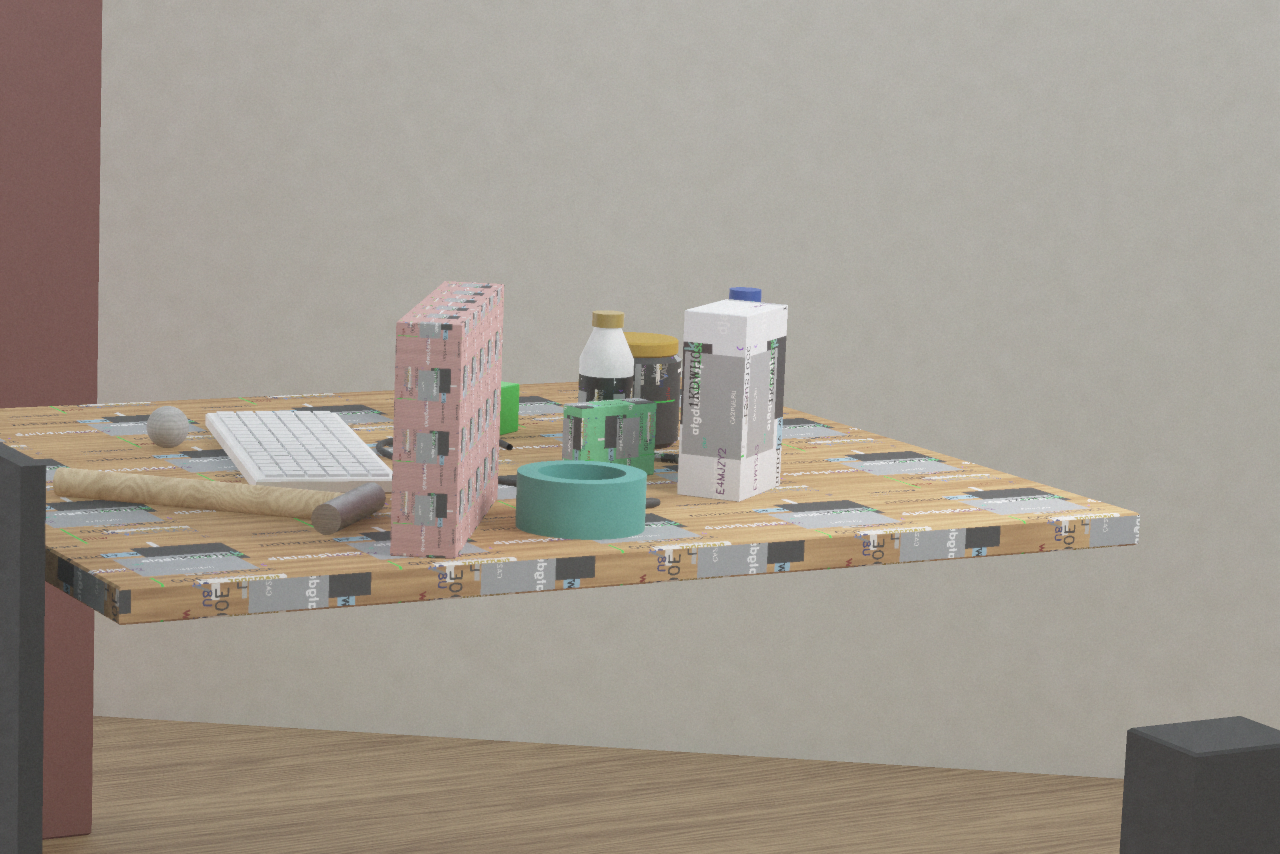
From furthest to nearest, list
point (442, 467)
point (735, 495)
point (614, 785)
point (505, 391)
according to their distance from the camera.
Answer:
point (614, 785) > point (505, 391) > point (735, 495) > point (442, 467)

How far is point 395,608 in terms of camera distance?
5.762 metres

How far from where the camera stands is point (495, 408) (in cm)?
307.2

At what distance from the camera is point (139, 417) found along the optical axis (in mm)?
3476

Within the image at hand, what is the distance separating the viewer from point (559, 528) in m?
2.954

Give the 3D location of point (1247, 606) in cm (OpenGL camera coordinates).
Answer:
(97.5, -28.8, -562.8)

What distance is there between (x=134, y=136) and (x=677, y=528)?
9.338 ft

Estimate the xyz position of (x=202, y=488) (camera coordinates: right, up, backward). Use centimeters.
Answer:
(-37.5, -5.3, -300.6)

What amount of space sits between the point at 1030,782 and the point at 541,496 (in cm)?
282.9

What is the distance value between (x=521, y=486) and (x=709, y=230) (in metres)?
2.667

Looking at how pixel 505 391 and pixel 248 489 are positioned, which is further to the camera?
pixel 505 391

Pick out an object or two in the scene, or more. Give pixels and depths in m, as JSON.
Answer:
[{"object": "keyboard", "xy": [298, 450], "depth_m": 3.228}, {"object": "hammer", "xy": [225, 496], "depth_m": 2.998}]

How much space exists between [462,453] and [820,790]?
277.7cm

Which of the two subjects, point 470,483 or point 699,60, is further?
point 699,60

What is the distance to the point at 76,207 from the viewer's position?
16.345ft

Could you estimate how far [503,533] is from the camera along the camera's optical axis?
296.7 centimetres

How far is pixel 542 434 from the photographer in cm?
346.8

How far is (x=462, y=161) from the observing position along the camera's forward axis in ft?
18.480
